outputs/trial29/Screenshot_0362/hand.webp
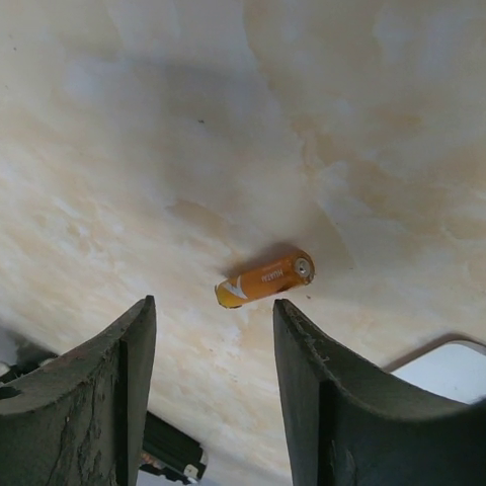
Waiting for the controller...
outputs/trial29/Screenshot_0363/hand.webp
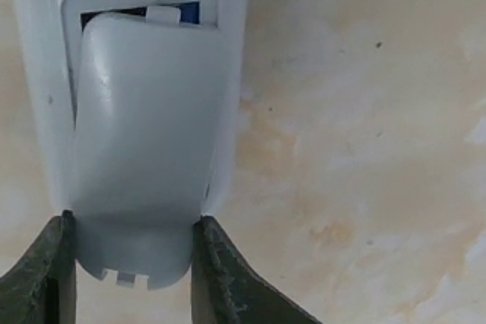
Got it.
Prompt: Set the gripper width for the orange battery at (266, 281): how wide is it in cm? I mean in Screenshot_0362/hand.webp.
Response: 1.1 cm.

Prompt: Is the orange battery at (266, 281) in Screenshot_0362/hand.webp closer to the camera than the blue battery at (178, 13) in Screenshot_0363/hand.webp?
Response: Nope.

